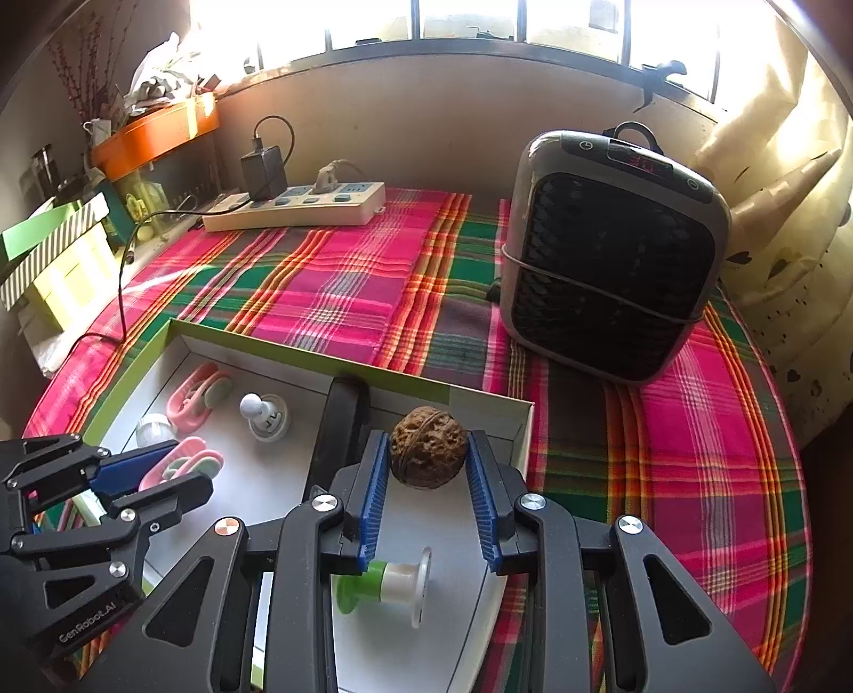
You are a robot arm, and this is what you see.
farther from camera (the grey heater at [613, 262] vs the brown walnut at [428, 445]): The grey heater
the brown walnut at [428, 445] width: 3 centimeters
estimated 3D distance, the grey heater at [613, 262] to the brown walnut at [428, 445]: 12 centimeters
